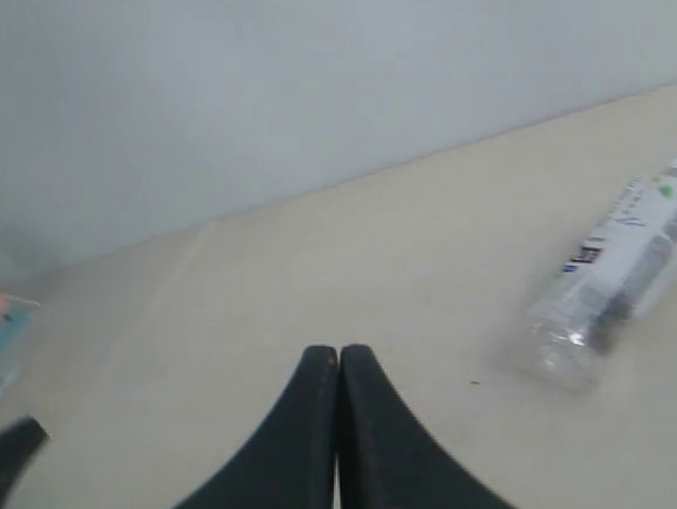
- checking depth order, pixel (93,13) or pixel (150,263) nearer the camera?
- Pixel (93,13)
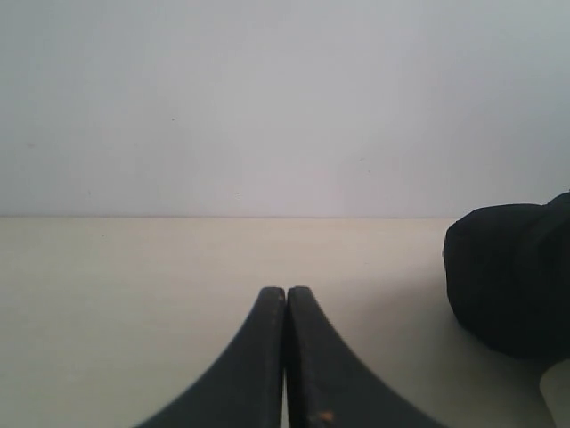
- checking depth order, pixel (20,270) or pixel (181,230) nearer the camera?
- Pixel (20,270)
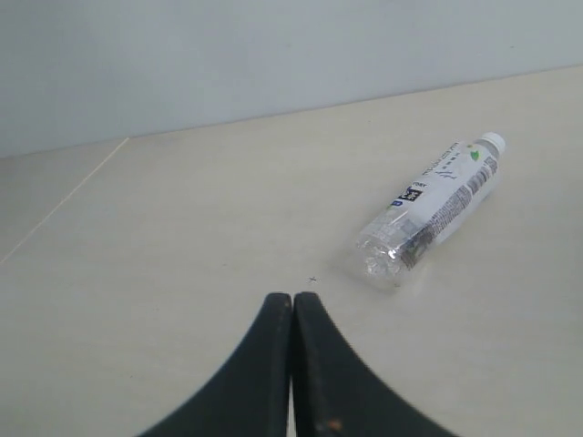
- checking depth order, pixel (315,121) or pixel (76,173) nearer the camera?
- Pixel (315,121)
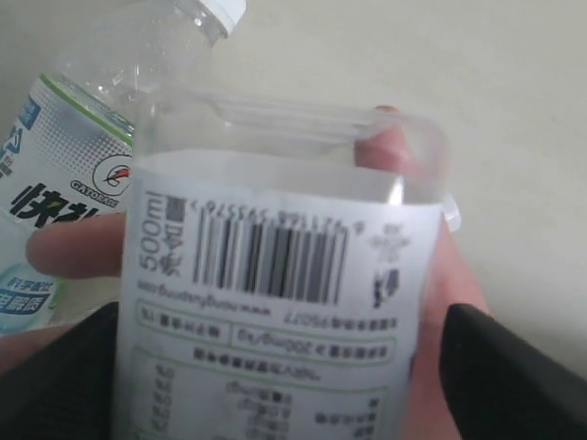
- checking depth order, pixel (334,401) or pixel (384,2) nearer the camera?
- Pixel (334,401)
